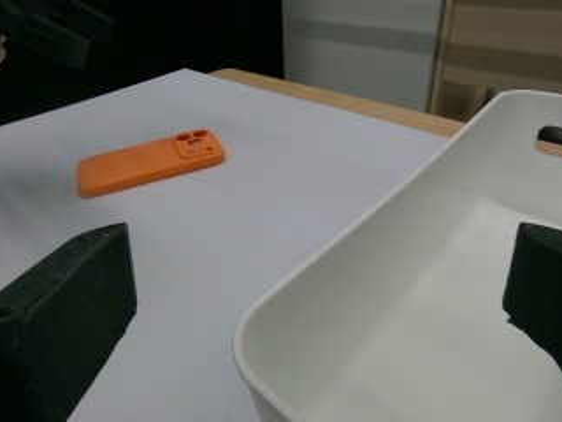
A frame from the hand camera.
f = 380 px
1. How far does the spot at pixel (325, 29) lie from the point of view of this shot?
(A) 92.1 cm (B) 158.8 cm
(B) 158.8 cm
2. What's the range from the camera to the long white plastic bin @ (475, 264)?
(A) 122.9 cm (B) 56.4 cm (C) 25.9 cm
(C) 25.9 cm
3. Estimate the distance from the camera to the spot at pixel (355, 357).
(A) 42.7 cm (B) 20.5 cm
(B) 20.5 cm
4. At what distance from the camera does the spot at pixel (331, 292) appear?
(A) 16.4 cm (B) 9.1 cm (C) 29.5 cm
(A) 16.4 cm
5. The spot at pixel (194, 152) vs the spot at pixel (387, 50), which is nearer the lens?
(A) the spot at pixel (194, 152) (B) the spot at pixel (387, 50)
(A) the spot at pixel (194, 152)
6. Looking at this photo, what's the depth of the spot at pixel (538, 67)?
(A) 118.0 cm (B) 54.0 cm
(A) 118.0 cm
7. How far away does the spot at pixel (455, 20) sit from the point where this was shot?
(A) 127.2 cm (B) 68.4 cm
(A) 127.2 cm
